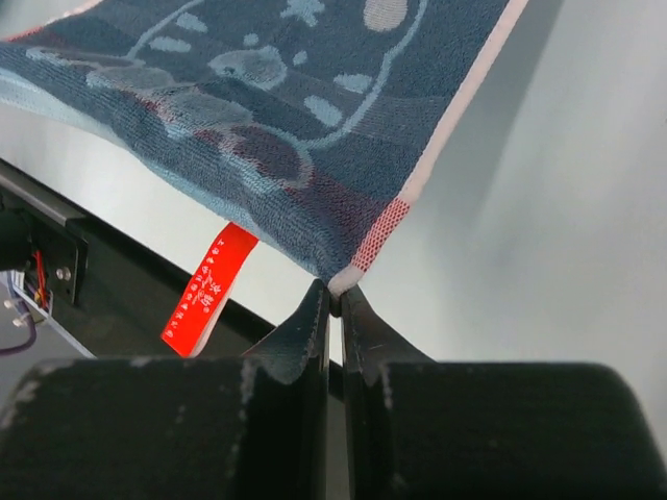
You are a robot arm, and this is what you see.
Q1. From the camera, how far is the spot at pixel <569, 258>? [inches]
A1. 8.2 inches

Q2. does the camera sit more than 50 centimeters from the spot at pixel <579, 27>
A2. No

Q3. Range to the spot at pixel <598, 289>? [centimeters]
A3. 20.3 centimeters

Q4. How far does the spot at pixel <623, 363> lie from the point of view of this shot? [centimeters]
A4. 20.1 centimeters

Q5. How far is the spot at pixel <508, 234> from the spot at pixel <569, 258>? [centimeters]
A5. 3.3 centimeters

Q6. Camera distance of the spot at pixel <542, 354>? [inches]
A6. 8.6 inches

